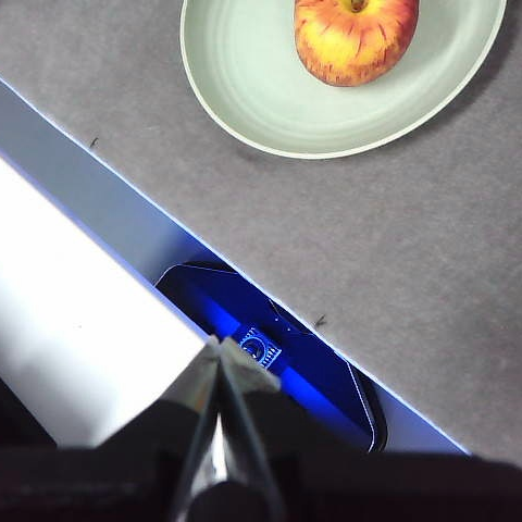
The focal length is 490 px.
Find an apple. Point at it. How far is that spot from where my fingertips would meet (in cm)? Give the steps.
Where the fingertips would meet: pixel (220, 354), depth ≈ 13.4 cm
Apple: pixel (350, 40), depth ≈ 26.1 cm
Forward = object depth − fingertip depth = 26.1 − 13.4 = 12.7 cm
Right of the fingertips ≈ 6.9 cm
Down from the fingertips ≈ -14.2 cm
Distance = √(forward² + right² + down²) = √(12.7² + 6.9² + (-14.2)²) = 20.3 cm
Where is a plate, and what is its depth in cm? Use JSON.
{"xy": [249, 81], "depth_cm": 34.2}
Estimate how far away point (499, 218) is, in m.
0.285
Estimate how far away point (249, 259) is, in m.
0.330
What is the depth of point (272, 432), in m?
0.085
